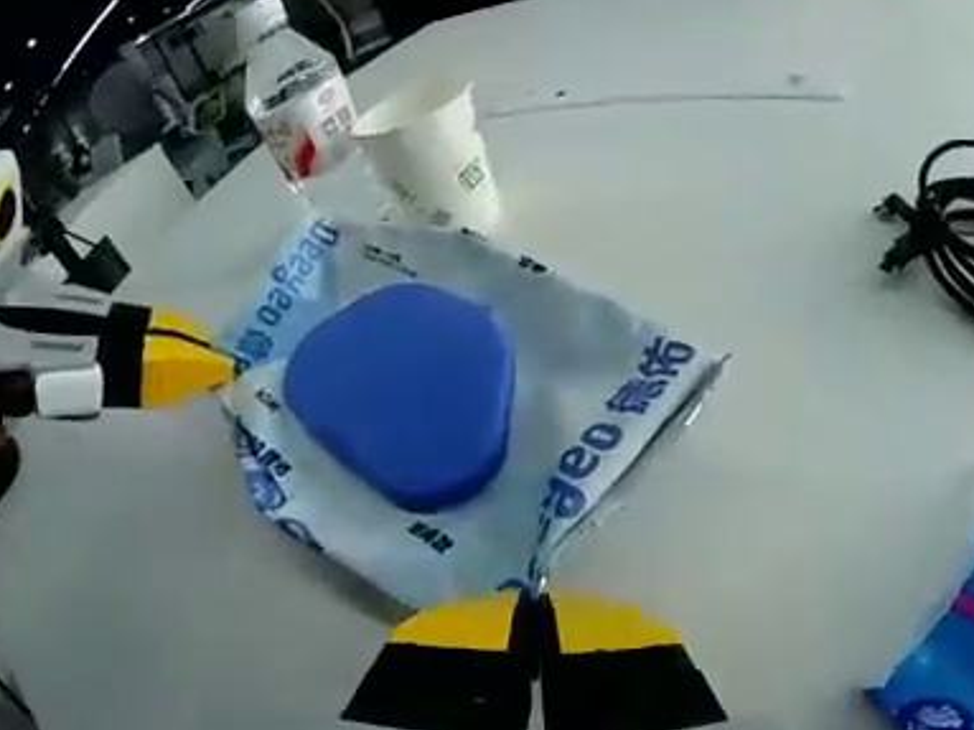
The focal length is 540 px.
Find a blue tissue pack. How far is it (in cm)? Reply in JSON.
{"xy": [403, 382], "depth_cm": 19.8}
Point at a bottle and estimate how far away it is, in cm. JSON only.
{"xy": [301, 103], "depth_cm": 27.2}
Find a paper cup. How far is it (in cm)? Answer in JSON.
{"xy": [418, 138], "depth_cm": 26.8}
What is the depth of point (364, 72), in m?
0.803
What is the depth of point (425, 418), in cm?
18.7
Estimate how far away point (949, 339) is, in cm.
17.0
